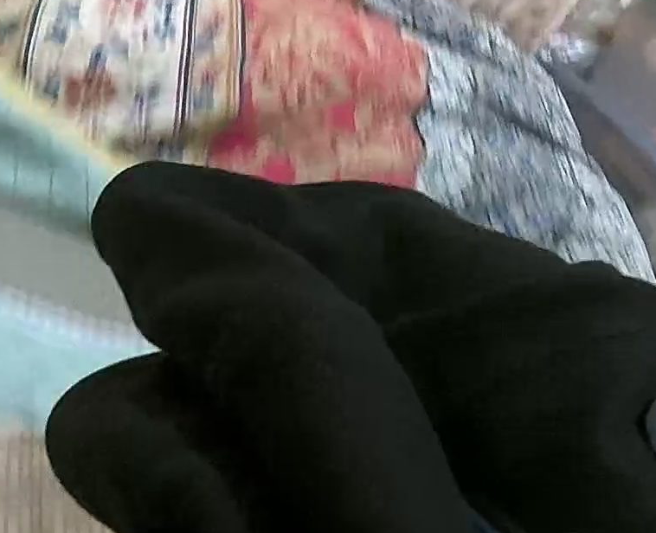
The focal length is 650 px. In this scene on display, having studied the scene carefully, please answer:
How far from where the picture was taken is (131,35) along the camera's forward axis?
466 millimetres

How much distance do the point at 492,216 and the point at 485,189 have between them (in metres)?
0.037

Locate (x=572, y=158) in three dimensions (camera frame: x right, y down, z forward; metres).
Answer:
(0.341, -0.160, 0.857)

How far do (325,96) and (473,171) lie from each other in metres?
0.217

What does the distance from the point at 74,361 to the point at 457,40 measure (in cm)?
67.2

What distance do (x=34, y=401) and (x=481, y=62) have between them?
67.2 centimetres

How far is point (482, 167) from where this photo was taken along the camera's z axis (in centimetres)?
71.3

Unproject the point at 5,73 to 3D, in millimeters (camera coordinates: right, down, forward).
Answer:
(-230, -145, 409)

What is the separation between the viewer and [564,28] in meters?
1.342

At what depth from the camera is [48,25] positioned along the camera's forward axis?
43.0 cm

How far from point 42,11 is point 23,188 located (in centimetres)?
14.1

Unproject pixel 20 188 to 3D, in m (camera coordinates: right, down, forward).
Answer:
(-0.212, -0.060, 0.410)

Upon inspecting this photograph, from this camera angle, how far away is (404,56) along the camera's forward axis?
643 millimetres

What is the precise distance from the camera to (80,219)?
1.403ft

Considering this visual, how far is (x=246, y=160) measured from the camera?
0.547m

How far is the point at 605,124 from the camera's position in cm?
119.5

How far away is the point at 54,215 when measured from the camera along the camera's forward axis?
0.421 m
